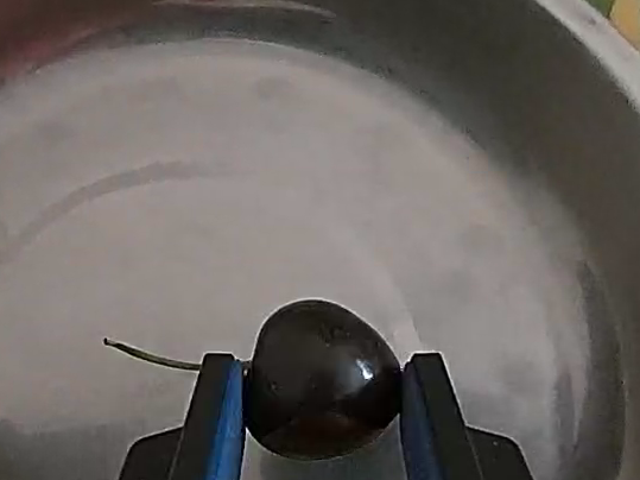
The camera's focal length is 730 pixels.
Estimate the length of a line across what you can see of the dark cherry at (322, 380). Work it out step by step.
Actual size ≈ 2.8 cm
Edge pixels: (322, 300), (322, 460)
Size in pixels = 460 - 300 = 160 px
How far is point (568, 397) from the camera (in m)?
0.134
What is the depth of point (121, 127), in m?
0.172
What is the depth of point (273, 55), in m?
0.168
